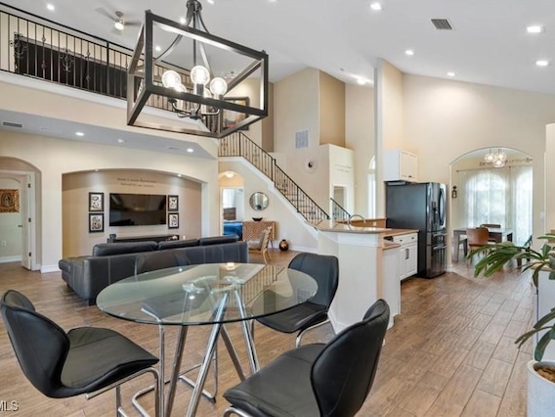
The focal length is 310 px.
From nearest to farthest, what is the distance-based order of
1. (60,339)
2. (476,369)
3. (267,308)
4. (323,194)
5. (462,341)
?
(60,339) → (267,308) → (476,369) → (462,341) → (323,194)

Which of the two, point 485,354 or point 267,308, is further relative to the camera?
point 485,354

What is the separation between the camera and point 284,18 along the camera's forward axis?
205 inches

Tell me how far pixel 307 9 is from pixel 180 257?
13.6ft

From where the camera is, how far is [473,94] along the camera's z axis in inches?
246

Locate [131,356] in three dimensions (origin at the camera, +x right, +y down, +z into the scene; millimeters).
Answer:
(-754, 763, 1539)

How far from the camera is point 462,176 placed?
1039 cm

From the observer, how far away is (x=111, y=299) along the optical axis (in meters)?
1.81

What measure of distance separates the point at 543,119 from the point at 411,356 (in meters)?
5.33

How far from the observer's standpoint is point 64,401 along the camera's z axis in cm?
203

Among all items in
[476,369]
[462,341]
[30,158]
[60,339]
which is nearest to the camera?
[60,339]

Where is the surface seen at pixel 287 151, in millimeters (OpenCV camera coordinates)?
(332, -1941, 10378)

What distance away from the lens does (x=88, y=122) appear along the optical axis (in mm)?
5264

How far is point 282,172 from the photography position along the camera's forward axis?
9862mm

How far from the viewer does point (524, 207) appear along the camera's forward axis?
9362 millimetres

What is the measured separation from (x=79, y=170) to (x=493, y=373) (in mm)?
7687

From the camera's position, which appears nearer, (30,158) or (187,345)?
(187,345)

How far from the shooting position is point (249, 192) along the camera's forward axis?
9625 millimetres

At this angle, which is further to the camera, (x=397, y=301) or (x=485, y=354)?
(x=397, y=301)

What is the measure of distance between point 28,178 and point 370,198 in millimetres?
9182

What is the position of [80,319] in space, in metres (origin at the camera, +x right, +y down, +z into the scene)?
(-2.35, 1.32, 3.54)

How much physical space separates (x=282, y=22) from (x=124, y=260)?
15.7 ft

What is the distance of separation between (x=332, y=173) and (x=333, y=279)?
7278 millimetres
